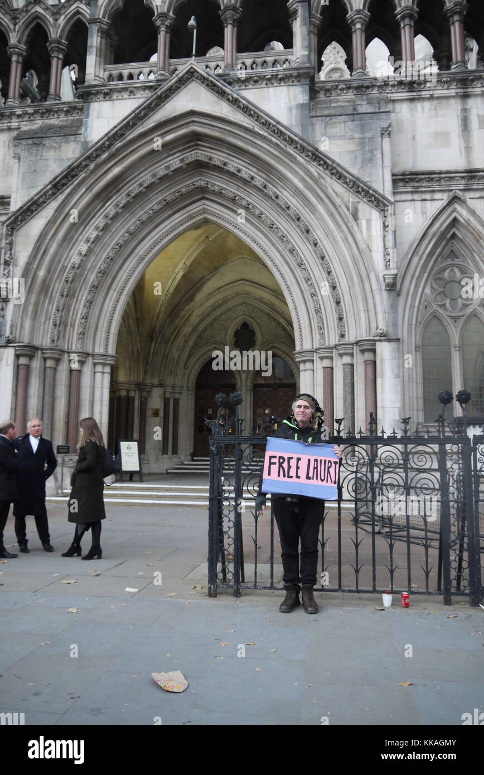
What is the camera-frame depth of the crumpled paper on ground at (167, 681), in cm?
326.4
